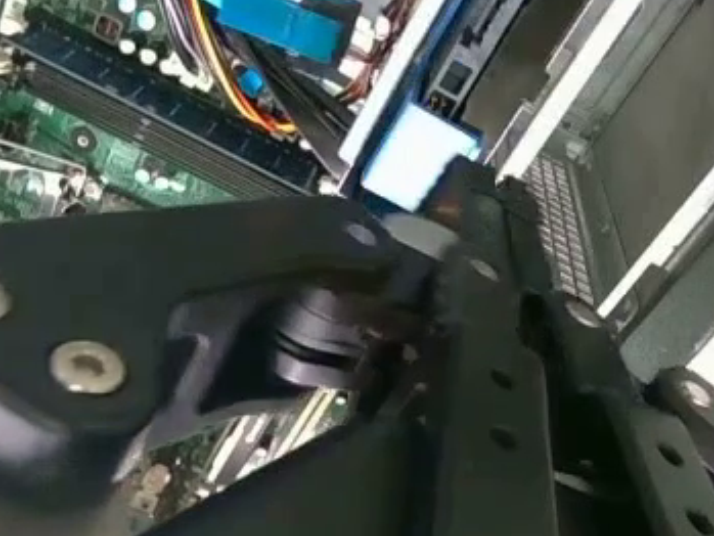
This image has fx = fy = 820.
i need the depth for the point at 563,336
Answer in centimetres. Number only.
11.8
How far off is the point at 426,238 from whoever took this picture in centimetres? Number only.
12.2
Distance of the point at 311,467 from the lens in centimetres? Number only.
7.8
Distance of the point at 631,46 from the lens in centimetres? Number only.
33.0
How far is the point at 616,107 from where the picture was taken in centimetres? Number only.
34.3
How far off is the point at 616,107 from the point at 365,138 in centimetres? Number only.
17.2
Which is nearer in depth, the point at 365,138 or the point at 371,5?
point at 365,138
Give me the direct distance from the point at 631,46 to the point at 426,238. Answer in centimetres. Number only.
24.9
